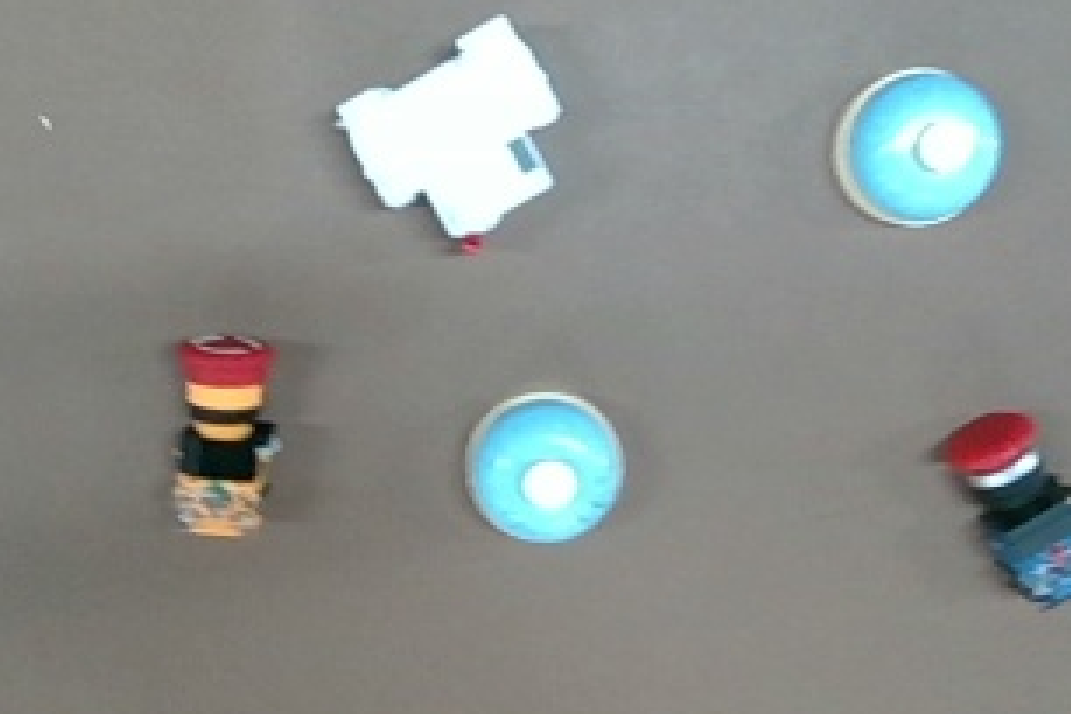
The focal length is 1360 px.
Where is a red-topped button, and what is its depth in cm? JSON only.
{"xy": [981, 446], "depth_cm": 55.8}
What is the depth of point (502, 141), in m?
0.521
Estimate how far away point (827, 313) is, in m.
0.570
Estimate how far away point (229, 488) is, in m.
0.542
